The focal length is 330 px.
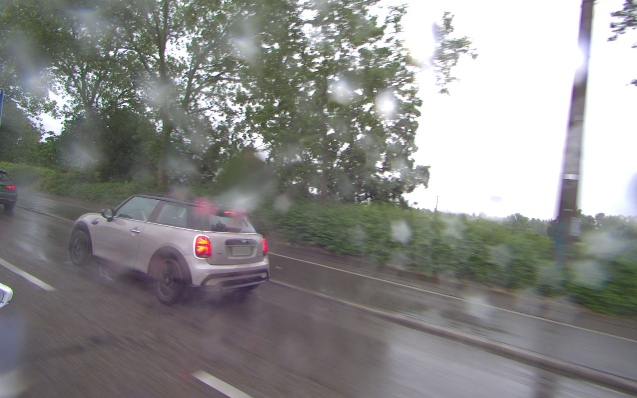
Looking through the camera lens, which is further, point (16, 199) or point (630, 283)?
point (16, 199)

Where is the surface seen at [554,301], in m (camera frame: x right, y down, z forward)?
(5.46, 2.10, 7.63)

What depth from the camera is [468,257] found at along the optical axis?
8.48m

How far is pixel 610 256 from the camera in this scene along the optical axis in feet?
24.9

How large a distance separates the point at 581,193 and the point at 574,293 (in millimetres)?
2299

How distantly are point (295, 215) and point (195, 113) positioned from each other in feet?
30.9

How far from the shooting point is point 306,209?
1197 cm

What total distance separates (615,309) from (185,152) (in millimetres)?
16217

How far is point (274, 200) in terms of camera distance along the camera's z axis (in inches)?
524

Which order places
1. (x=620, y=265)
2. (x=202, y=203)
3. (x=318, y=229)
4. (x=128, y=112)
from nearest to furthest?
(x=620, y=265)
(x=318, y=229)
(x=202, y=203)
(x=128, y=112)

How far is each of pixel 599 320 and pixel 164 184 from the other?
18.1 metres

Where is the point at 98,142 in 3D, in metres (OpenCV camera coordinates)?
(-14.14, -4.04, 20.92)

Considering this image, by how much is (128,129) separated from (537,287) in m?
22.2

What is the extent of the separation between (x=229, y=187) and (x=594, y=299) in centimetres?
1422

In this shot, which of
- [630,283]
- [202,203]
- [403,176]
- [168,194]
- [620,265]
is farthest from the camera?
[403,176]

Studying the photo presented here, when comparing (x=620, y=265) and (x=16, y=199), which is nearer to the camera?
(x=620, y=265)

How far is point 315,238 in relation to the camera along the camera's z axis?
34.9ft

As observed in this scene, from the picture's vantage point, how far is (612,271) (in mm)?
7326

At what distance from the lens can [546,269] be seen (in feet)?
25.4

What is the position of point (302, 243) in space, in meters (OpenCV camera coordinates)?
(-0.59, 1.17, 11.13)

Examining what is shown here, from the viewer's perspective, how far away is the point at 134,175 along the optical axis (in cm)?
2093

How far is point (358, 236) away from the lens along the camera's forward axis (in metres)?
10.2

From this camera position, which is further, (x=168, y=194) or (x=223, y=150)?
(x=223, y=150)
